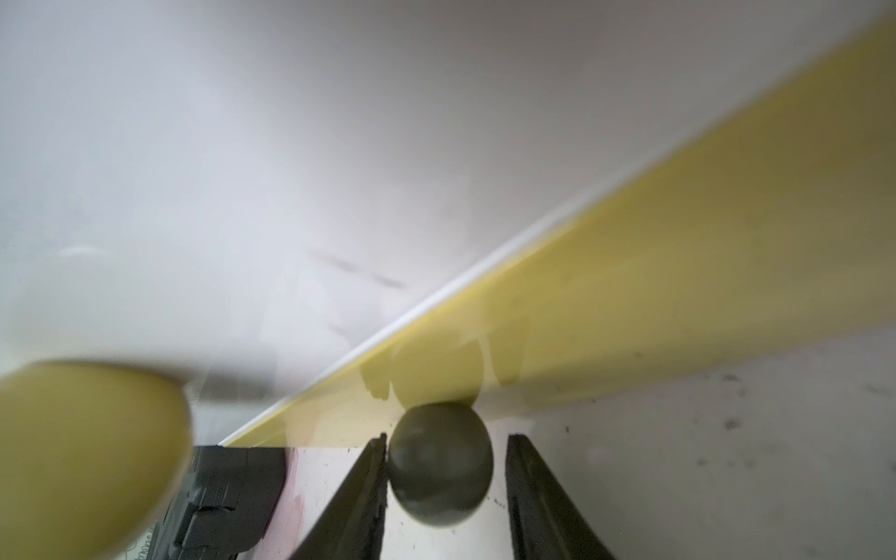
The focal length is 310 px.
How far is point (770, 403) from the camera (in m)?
0.07
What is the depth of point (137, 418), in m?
0.04
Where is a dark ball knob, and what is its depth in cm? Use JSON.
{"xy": [439, 460], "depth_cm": 7.6}
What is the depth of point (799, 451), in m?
0.06
